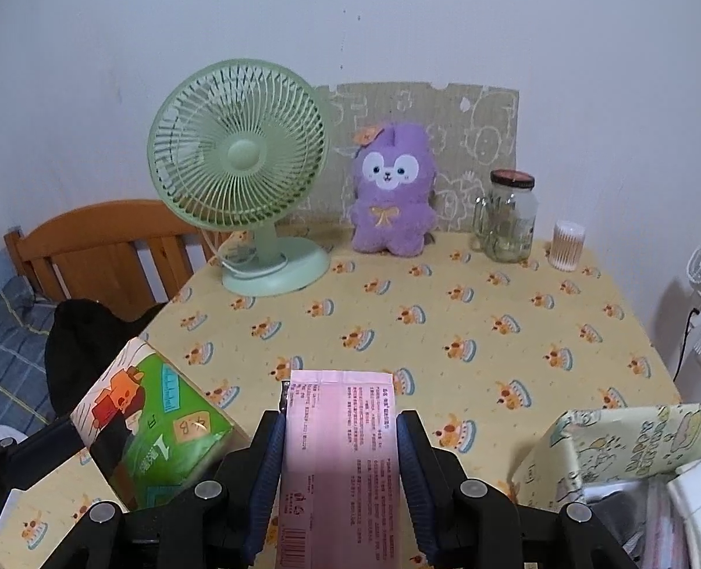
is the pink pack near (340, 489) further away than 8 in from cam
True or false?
false

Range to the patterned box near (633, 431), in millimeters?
167 mm

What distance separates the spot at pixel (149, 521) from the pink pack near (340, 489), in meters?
0.059 m

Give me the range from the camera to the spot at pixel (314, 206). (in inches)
27.3 in

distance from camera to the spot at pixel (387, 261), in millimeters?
574 mm

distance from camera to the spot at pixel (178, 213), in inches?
15.7 in

